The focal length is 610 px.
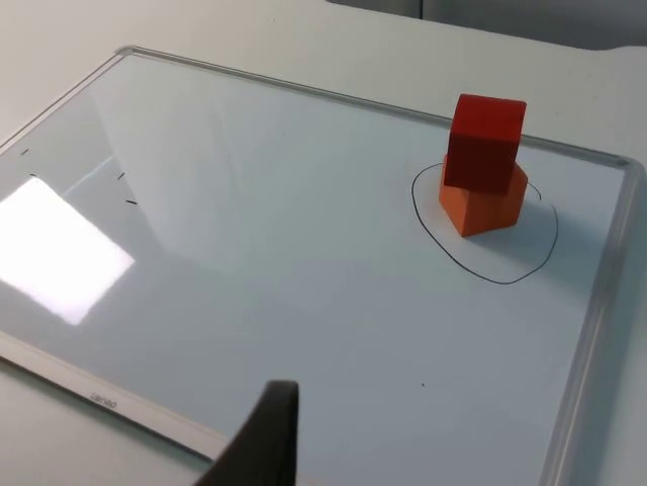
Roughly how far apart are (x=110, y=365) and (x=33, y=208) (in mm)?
206

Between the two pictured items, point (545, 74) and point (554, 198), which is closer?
point (554, 198)

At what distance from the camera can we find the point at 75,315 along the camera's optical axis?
48.3 centimetres

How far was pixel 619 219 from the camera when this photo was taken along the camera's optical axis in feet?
1.678

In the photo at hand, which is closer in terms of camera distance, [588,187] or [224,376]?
[224,376]

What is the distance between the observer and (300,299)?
1.567 feet

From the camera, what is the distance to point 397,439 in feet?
1.303

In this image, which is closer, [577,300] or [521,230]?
[577,300]

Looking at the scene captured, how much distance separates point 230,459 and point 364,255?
420 mm

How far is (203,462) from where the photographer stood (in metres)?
0.398

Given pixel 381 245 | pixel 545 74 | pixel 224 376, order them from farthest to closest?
pixel 545 74 → pixel 381 245 → pixel 224 376

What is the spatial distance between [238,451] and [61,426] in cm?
38.3

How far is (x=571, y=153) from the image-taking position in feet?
1.876

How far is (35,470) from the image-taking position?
403mm

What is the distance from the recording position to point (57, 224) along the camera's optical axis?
1.816ft

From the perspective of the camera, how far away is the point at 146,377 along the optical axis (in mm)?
441

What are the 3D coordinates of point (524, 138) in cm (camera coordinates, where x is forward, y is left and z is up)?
(59.1, -19.2, 11.7)

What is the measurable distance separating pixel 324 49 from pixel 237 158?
22.0 centimetres

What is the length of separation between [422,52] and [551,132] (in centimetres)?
19.4

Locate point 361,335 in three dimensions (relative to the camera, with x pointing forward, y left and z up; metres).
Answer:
(0.451, -0.028, -0.055)

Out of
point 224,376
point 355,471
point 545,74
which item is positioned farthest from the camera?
point 545,74

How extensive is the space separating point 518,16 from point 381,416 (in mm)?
587

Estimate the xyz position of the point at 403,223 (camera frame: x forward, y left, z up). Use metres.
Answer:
(0.524, -0.069, 0.032)
